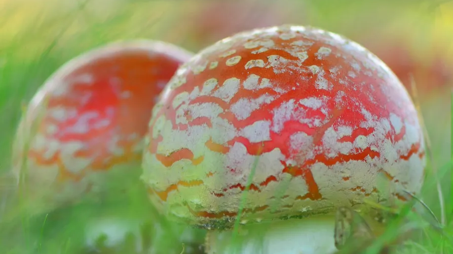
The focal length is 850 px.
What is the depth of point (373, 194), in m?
0.229
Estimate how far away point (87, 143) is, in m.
0.270
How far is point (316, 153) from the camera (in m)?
0.218
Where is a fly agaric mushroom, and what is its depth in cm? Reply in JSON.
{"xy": [278, 149], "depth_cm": 21.8}
